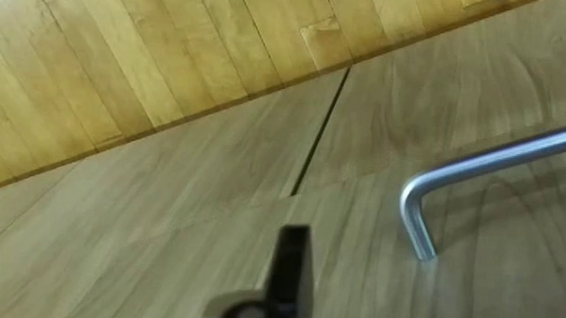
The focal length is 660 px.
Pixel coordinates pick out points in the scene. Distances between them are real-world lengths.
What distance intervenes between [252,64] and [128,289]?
51.9 cm

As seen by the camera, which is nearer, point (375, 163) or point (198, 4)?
point (375, 163)

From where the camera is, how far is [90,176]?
94.0 cm

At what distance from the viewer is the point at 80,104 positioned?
1103 mm

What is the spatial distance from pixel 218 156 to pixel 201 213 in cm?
15.5

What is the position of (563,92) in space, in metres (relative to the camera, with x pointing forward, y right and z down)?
(0.521, 0.232, -0.055)

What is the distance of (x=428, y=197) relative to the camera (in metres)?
0.447

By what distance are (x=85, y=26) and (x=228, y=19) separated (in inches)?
8.92

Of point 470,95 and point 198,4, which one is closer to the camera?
point 470,95

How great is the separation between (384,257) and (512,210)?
0.083 m

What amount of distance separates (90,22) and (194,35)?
163 mm

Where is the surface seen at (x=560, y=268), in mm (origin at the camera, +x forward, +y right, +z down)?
(310, 137, 54)

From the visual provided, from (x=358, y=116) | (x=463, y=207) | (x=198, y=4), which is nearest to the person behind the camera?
(x=463, y=207)

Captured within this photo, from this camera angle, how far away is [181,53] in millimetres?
1017

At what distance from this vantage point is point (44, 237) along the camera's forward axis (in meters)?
0.774

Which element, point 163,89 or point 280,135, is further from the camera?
point 163,89

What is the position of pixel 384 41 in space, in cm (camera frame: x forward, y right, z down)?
(92.7, 14.6, -16.7)

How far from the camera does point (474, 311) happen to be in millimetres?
310

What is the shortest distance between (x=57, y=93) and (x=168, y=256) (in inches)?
24.60

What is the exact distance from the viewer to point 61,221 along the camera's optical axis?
0.806 m

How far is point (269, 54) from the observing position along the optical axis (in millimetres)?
981

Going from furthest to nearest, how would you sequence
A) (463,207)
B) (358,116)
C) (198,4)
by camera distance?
1. (198,4)
2. (358,116)
3. (463,207)

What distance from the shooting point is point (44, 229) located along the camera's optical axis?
805 mm
